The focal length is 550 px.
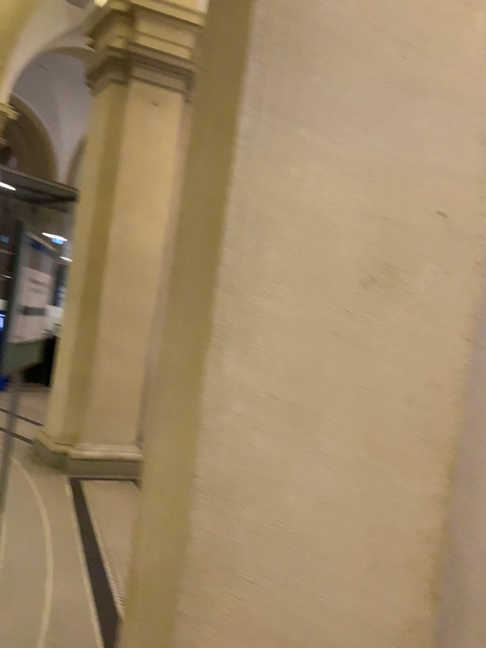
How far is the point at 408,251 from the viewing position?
1.15 metres

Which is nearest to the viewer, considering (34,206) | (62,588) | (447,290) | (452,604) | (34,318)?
(447,290)

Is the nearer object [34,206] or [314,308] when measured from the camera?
[314,308]

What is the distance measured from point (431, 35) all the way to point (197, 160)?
606mm

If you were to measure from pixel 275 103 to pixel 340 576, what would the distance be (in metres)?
1.01

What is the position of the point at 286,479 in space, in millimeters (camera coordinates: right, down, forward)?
(91, 329, 1171)

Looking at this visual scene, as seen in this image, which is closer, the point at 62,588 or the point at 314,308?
the point at 314,308

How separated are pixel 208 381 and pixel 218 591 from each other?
448mm

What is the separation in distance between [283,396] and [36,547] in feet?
10.2

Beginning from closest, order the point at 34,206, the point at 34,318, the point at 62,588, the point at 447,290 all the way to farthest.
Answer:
the point at 447,290, the point at 34,206, the point at 34,318, the point at 62,588

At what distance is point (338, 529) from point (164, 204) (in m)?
0.99

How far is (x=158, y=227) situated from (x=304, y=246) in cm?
82

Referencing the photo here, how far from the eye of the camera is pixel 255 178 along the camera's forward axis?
1196 mm

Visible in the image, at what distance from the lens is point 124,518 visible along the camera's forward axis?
13.9 ft

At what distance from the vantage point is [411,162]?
1.15 m

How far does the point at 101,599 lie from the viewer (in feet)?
10.1

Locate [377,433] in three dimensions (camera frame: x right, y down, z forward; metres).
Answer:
(0.28, 0.23, 1.15)

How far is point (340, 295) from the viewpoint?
1166 mm

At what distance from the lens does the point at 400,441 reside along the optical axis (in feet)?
3.73

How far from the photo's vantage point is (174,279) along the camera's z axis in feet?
4.72

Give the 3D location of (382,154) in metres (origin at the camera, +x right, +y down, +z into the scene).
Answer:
(0.29, -0.35, 1.16)

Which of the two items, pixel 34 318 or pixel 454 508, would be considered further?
pixel 34 318

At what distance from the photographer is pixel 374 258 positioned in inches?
45.5
